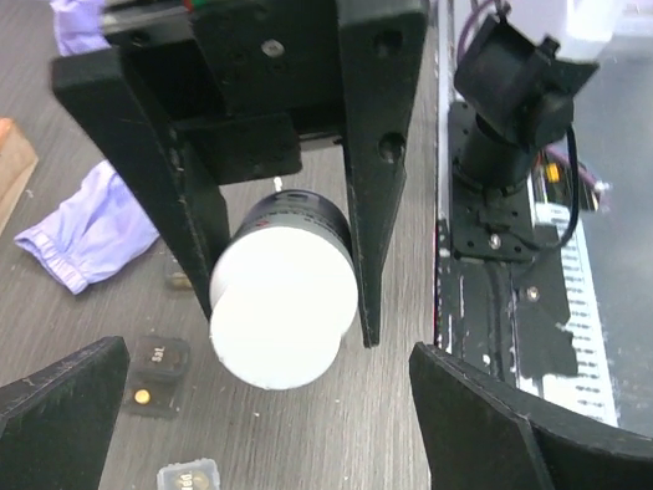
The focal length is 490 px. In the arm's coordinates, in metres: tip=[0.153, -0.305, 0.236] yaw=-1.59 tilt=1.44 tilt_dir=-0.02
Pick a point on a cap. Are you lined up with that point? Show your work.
Cap: at (284, 311)
Where the gripper would land if lowered straight down: (266, 349)
Offset right in the picture: about 0.006 m
Offset up in the picture: about 0.005 m
Picture right, in the arm's axes = (cos(yaw), sin(yaw)) = (cos(-1.59), sin(-1.59)) = (-0.019, -1.000)
Picture up, in the arm's axes = (-sin(yaw), cos(yaw)) = (1.000, -0.019)
Move = offset right * picture right + offset up * picture up = 0.006 * (-0.019, -1.000) + 0.005 * (1.000, -0.019) = (0.005, -0.006) m
New position = tip + move = (0.153, -0.305) + (0.005, -0.006) = (0.158, -0.311) m
Distance to move = sqrt(0.005^2 + (-0.006)^2) = 0.008 m
Lined up (within 0.02 m)? 0.008 < 0.02, so yes
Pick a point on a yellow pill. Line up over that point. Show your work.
Yellow pill: at (139, 396)
Where the gripper would land if lowered straight down: (266, 349)
Offset right in the picture: about -0.111 m
Offset up in the picture: about 0.065 m (measured parallel to the ground, though from here the point appears below the landing spot)
Picture right, in the arm's axes = (cos(yaw), sin(yaw)) = (cos(-1.59), sin(-1.59)) = (-0.019, -1.000)
Picture up, in the arm's axes = (-sin(yaw), cos(yaw)) = (1.000, -0.019)
Move = offset right * picture right + offset up * picture up = -0.111 * (-0.019, -1.000) + 0.065 * (1.000, -0.019) = (0.067, 0.110) m
New position = tip + move = (0.153, -0.305) + (0.067, 0.110) = (0.220, -0.195) m
Distance to move = sqrt(0.067^2 + 0.110^2) = 0.129 m
Lined up before the move (within 0.02 m)? 0.129 >= 0.02, so no
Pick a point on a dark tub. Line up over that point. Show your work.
Dark tub: at (156, 373)
Where the gripper would land if lowered straight down: (266, 349)
Offset right in the picture: about -0.096 m
Offset up in the picture: about 0.076 m (measured parallel to the ground, though from here the point appears below the landing spot)
Picture right, in the arm's axes = (cos(yaw), sin(yaw)) = (cos(-1.59), sin(-1.59)) = (-0.019, -1.000)
Picture up, in the arm's axes = (-sin(yaw), cos(yaw)) = (1.000, -0.019)
Move = offset right * picture right + offset up * picture up = -0.096 * (-0.019, -1.000) + 0.076 * (1.000, -0.019) = (0.078, 0.095) m
New position = tip + move = (0.153, -0.305) + (0.078, 0.095) = (0.231, -0.210) m
Distance to move = sqrt(0.078^2 + 0.095^2) = 0.123 m
Lined up before the move (within 0.02 m)? 0.123 >= 0.02, so no
